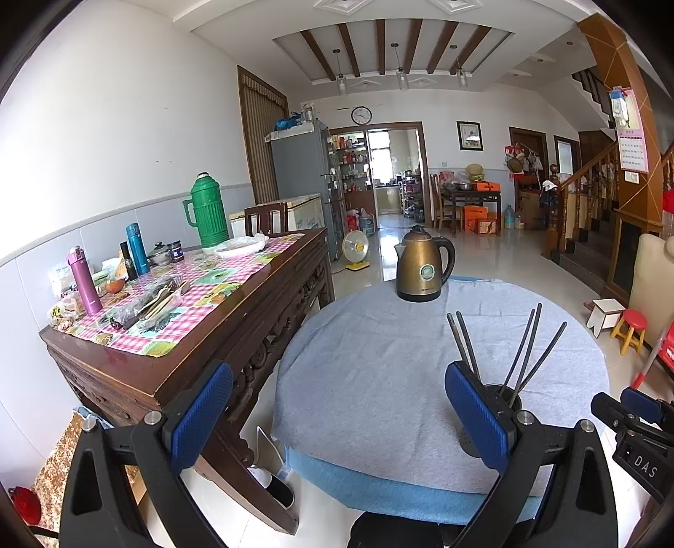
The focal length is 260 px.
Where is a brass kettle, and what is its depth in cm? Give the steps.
Location: (420, 275)
Edge pixels: (403, 299), (433, 237)
Size in pixels = √((433 − 403)² + (299 − 237)²) = 69 px
Physical size ≈ 22.1 cm
Depth = focal length × physical size ÷ size in pixels = 260 × 22.1 ÷ 69 = 83.3 cm
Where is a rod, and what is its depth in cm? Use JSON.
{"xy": [522, 341], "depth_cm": 31.0}
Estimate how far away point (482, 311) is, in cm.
68.6
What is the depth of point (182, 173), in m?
1.441
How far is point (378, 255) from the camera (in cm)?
334.0
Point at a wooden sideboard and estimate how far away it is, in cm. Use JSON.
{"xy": [249, 331], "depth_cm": 49.8}
